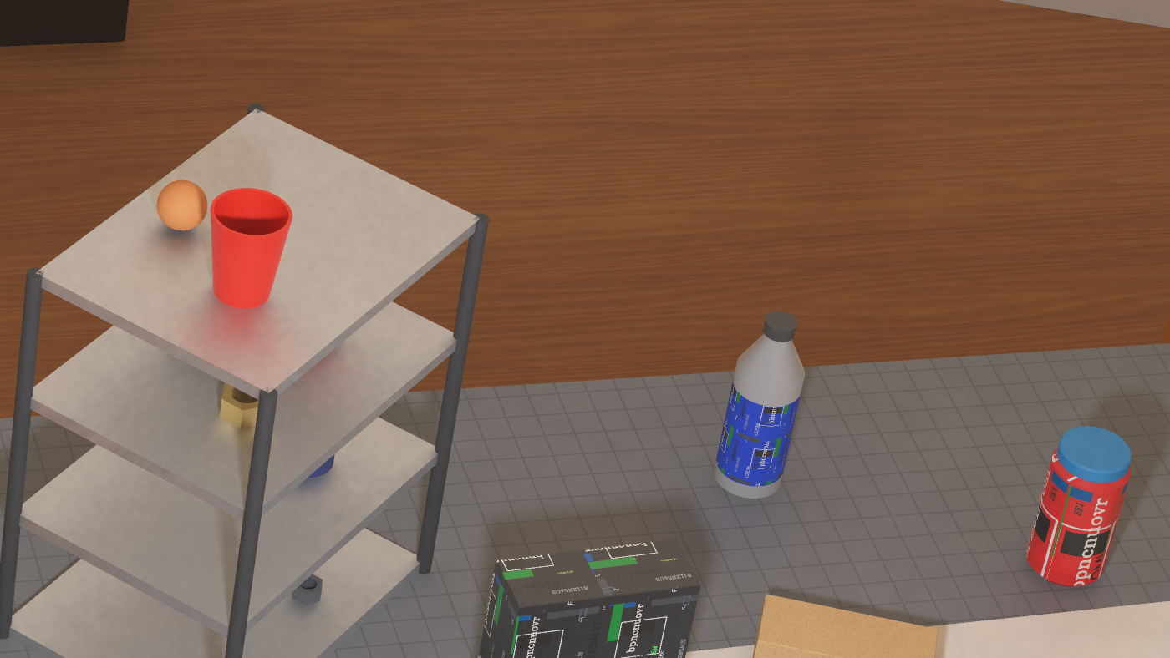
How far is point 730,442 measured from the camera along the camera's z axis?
4297mm

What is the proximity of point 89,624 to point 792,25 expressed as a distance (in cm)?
263.3

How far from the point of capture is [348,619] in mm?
4085

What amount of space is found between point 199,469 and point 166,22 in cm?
249.8

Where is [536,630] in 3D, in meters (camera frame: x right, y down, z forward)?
(-0.041, 0.255, 3.859)

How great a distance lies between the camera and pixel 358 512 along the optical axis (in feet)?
13.127

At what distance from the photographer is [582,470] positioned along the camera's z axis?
431.9cm

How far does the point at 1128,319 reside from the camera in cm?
602.3

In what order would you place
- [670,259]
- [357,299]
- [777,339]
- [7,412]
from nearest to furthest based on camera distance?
[357,299], [777,339], [7,412], [670,259]

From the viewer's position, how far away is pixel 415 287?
19.192ft

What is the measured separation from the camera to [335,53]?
624.1 cm

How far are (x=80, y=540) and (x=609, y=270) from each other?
209.2 centimetres

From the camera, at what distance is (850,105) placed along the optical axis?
6.324 meters

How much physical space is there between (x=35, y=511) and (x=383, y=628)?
35.3cm

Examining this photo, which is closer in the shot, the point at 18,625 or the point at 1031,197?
the point at 18,625

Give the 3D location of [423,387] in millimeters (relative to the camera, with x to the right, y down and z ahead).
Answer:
(-202, 72, 5690)

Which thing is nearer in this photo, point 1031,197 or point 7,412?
point 7,412
